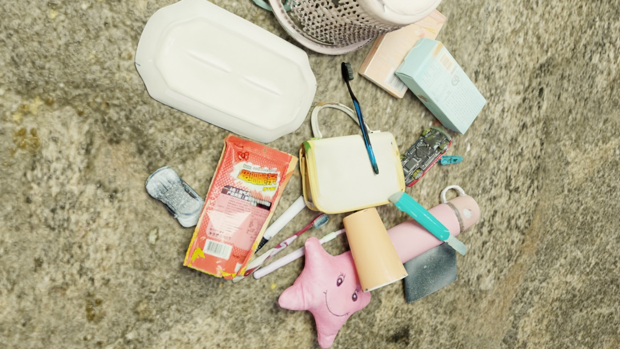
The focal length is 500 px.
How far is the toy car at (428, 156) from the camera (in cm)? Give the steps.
Edges: (449, 135), (405, 184)
Actual span across the line of sight ≈ 11.5 cm
Apparent span = sqrt((449 - 405)^2 + (184 - 135)^2) = 66 px
Distance = focal length * actual span / apparent span = 500 * 11.5 / 66 = 87.1 cm
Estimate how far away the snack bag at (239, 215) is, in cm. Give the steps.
Edges: (263, 144), (218, 277)
Actual span across the line of sight ≈ 21.1 cm
Apparent span = sqrt((263 - 218)^2 + (277 - 144)^2) = 140 px
Distance = focal length * actual span / apparent span = 500 * 21.1 / 140 = 75.4 cm
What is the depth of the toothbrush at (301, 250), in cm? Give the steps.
Edges: (253, 277), (344, 228)
Actual span across the line of sight ≈ 17.4 cm
Apparent span = sqrt((344 - 253)^2 + (277 - 228)^2) = 103 px
Distance = focal length * actual span / apparent span = 500 * 17.4 / 103 = 84.5 cm
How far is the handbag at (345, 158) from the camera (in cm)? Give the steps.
Edges: (336, 102), (336, 214)
Actual span across the line of sight ≈ 18.1 cm
Apparent span = 214 - 102 = 112 px
Distance = focal length * actual span / apparent span = 500 * 18.1 / 112 = 80.8 cm
